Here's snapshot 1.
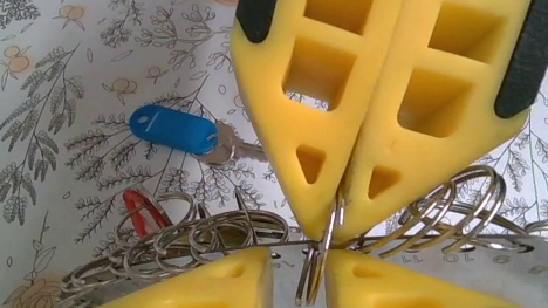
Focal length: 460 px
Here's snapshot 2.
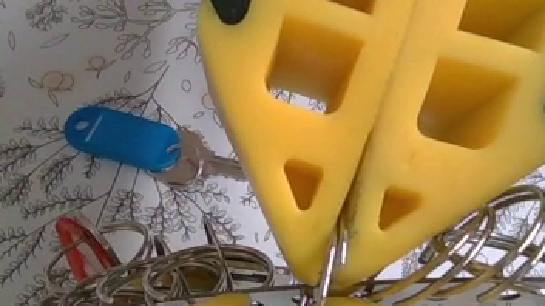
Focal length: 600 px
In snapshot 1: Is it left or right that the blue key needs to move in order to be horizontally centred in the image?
Right

